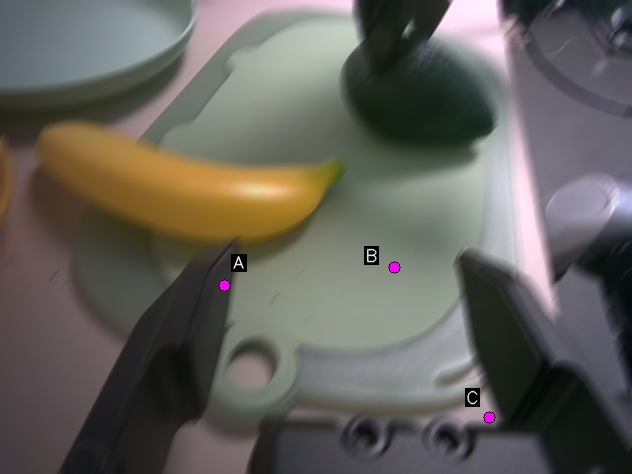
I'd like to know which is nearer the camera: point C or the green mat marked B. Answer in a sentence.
Point C is nearer.
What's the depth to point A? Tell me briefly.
Maybe 11.2 cm.
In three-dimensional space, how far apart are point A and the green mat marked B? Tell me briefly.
Somewhere around 9.6 cm.
